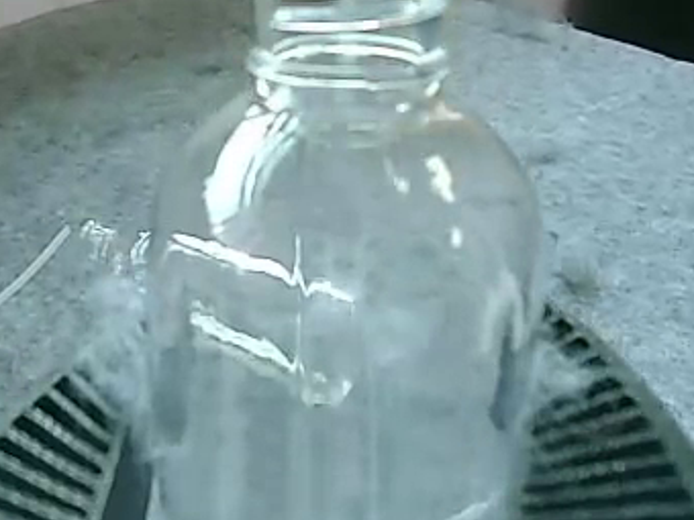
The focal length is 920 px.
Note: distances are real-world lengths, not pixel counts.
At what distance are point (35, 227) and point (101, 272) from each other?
0.143 ft

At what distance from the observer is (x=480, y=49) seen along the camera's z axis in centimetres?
61.3

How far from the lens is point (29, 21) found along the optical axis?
1.855 ft

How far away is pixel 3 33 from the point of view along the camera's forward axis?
54.4cm

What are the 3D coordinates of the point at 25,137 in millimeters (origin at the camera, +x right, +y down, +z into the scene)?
(-161, -61, 444)

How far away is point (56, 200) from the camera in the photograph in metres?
0.399

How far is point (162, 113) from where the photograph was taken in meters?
0.483

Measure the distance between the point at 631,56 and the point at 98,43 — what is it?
0.349 m

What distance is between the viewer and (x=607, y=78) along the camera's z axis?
23.32 inches

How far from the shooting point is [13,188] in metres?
0.404

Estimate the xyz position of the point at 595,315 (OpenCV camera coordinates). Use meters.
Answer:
(0.096, 0.021, 0.379)

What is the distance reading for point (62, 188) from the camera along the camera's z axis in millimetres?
410

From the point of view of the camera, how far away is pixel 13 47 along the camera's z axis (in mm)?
529

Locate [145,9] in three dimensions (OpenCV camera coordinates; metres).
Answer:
(-0.136, -0.171, 0.608)
